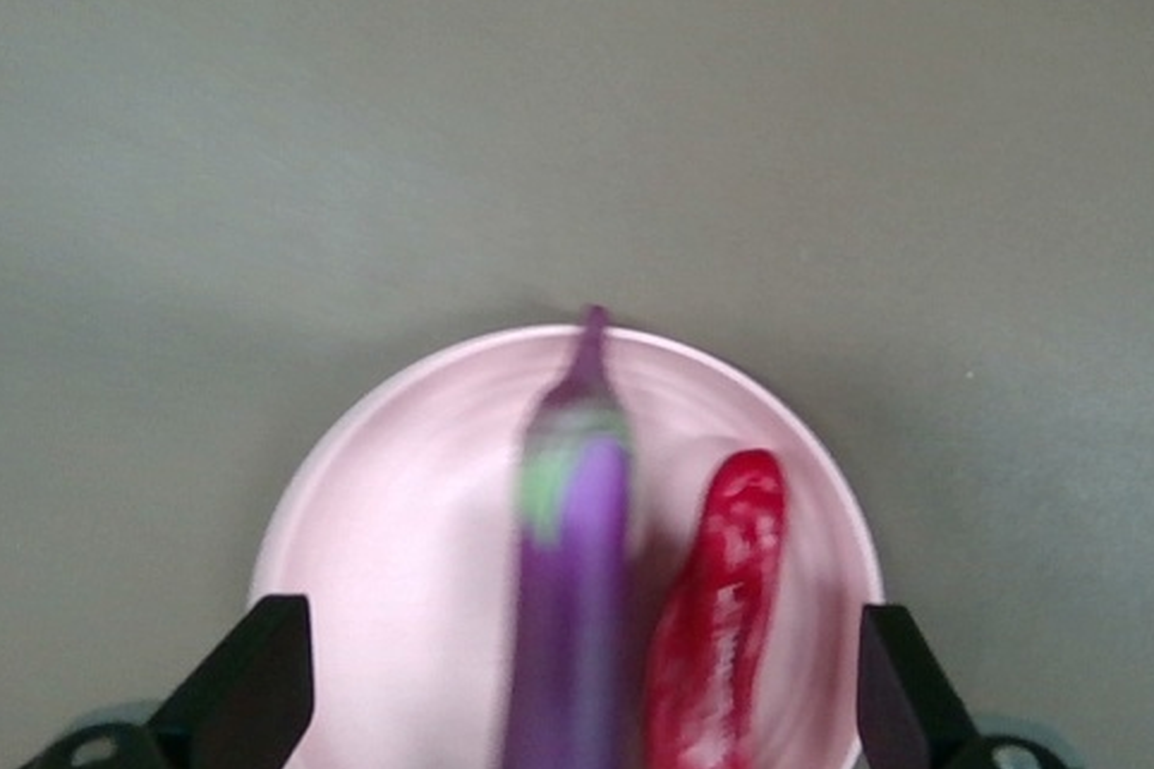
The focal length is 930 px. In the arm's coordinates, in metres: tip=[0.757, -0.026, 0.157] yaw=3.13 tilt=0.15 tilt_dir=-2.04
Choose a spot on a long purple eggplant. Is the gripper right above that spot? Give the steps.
Long purple eggplant: at (571, 640)
Going straight down, the gripper lands at: (587, 537)
Gap right in the image: about -0.005 m
Gap up in the image: about -0.029 m
Image right, in the arm's axes = (cos(yaw), sin(yaw)) = (cos(3.13), sin(3.13)) = (-1.000, 0.012)
Image up, in the arm's axes = (-sin(yaw), cos(yaw)) = (-0.012, -1.000)
Move = gap right * image right + gap up * image up = -0.005 * (-1.000, 0.012) + (-0.029) * (-0.012, -1.000) = (0.005, 0.029) m
New position = tip + move = (0.757, -0.026) + (0.005, 0.029) = (0.762, 0.003) m
Distance to move = sqrt(0.005^2 + 0.029^2) = 0.029 m
Lined up (within 0.02 m)? 0.029 >= 0.02, so no
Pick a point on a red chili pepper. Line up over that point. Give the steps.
Red chili pepper: at (712, 655)
Going straight down, the gripper lands at: (587, 537)
Gap right in the image: about 0.037 m
Gap up in the image: about -0.039 m
Image right, in the arm's axes = (cos(yaw), sin(yaw)) = (cos(3.13), sin(3.13)) = (-1.000, 0.012)
Image up, in the arm's axes = (-sin(yaw), cos(yaw)) = (-0.012, -1.000)
Move = gap right * image right + gap up * image up = 0.037 * (-1.000, 0.012) + (-0.039) * (-0.012, -1.000) = (-0.037, 0.039) m
New position = tip + move = (0.757, -0.026) + (-0.037, 0.039) = (0.720, 0.013) m
Distance to move = sqrt((-0.037)^2 + 0.039^2) = 0.054 m
Lined up before moving (within 0.02 m)? 0.054 >= 0.02, so no
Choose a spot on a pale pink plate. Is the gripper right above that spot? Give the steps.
Pale pink plate: at (389, 533)
Going straight down, the gripper lands at: (587, 537)
Gap right in the image: about -0.066 m
Gap up in the image: about -0.006 m
Image right, in the arm's axes = (cos(yaw), sin(yaw)) = (cos(3.13), sin(3.13)) = (-1.000, 0.012)
Image up, in the arm's axes = (-sin(yaw), cos(yaw)) = (-0.012, -1.000)
Move = gap right * image right + gap up * image up = -0.066 * (-1.000, 0.012) + (-0.006) * (-0.012, -1.000) = (0.066, 0.005) m
New position = tip + move = (0.757, -0.026) + (0.066, 0.005) = (0.823, -0.021) m
Distance to move = sqrt(0.066^2 + 0.005^2) = 0.066 m
Lined up (within 0.02 m)? 0.066 >= 0.02, so no
